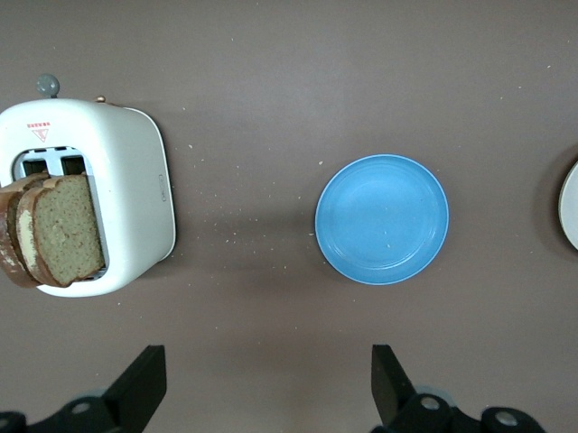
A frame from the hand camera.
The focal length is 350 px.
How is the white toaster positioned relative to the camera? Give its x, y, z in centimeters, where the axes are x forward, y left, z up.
(40.4, 18.6, 3.1)

